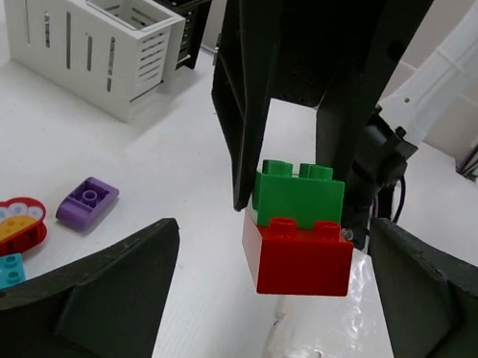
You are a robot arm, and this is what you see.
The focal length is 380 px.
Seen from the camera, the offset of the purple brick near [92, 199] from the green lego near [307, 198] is 214 millimeters left, 10 millimeters down and 258 millimeters forward.
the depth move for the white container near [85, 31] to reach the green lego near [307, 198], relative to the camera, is closer
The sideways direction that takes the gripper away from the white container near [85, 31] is right.
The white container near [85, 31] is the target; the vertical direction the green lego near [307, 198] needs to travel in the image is up.
